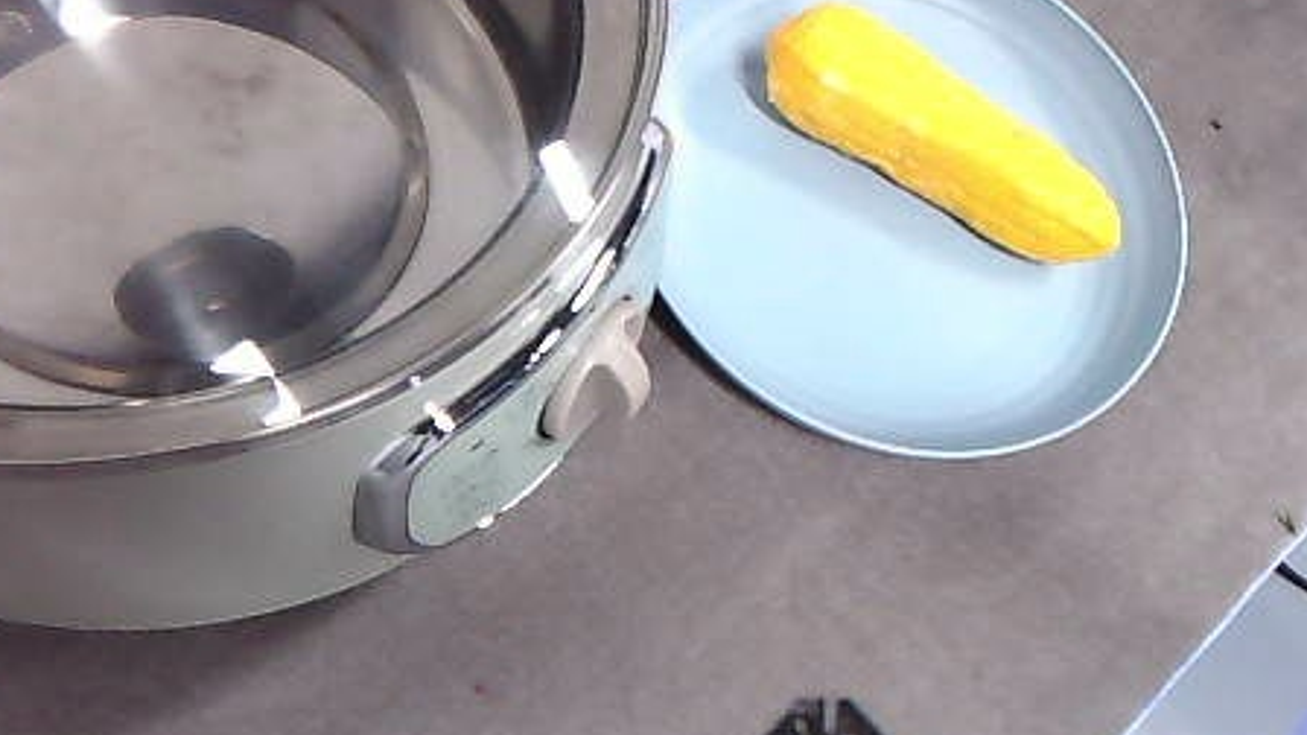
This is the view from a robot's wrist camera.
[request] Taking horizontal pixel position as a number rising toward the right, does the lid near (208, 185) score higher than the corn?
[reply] no
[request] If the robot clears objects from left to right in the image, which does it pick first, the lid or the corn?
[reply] the lid
